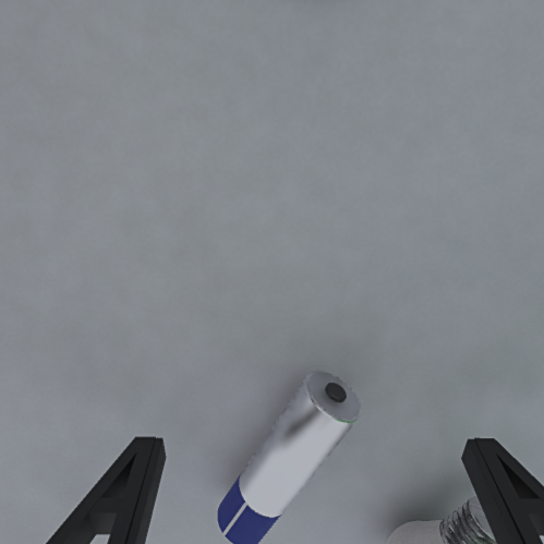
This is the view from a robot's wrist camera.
- Check which of the battery at (288, 457) and the spot at pixel (370, 520) is farther from the camera.
= spot at pixel (370, 520)
- Straight-line distance, the battery at (288, 457) to the spot at pixel (4, 152), in cm? Number only.
= 8.2
- distance from camera to the spot at pixel (410, 21), in cm? Number only.
= 6.9
- how far apart the spot at pixel (309, 41) and the spot at pixel (410, 21)
(Unit: cm) Number only.
= 1.6
- So how far is the spot at pixel (346, 117) from the spot at pixel (370, 520), in cm? Number only.
= 11.5
- Find the distance between the spot at pixel (391, 204) and the camera. (Unit: cm) Number only.
= 8.4
- Which one is more in the foreground, the spot at pixel (4, 152) or the spot at pixel (229, 396)?
= spot at pixel (4, 152)
- what's the real distance the spot at pixel (391, 204) to the spot at pixel (229, 396)
(Unit: cm) Number only.
= 5.8
